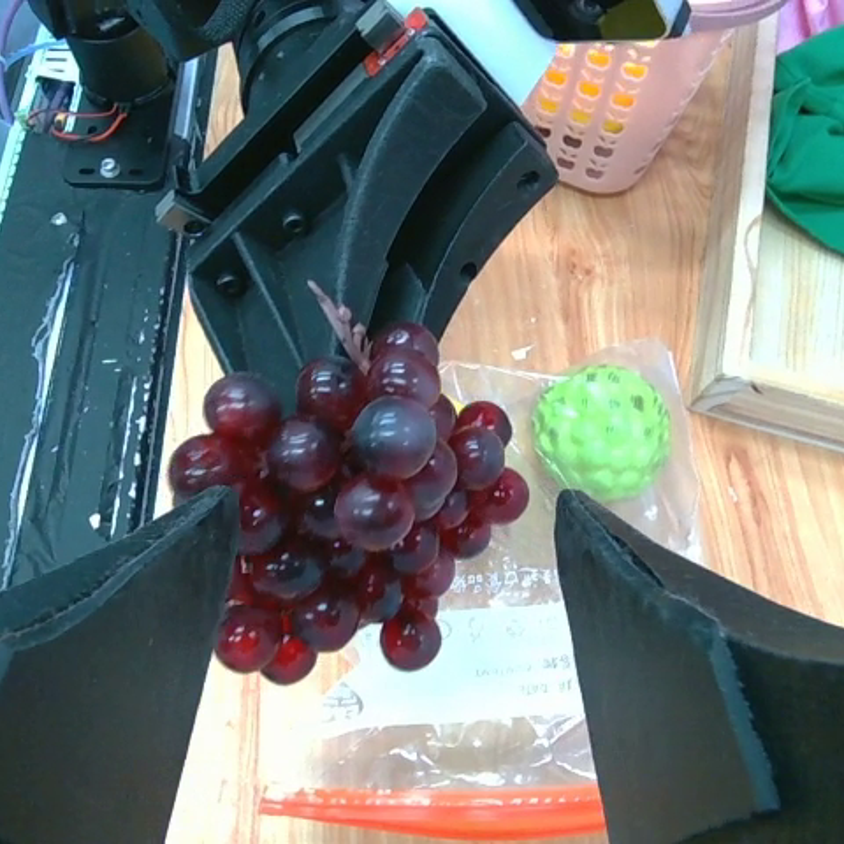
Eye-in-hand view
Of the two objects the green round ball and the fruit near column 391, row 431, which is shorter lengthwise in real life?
The fruit

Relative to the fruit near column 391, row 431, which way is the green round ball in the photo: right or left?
Right

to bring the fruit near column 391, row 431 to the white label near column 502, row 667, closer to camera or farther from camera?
Farther

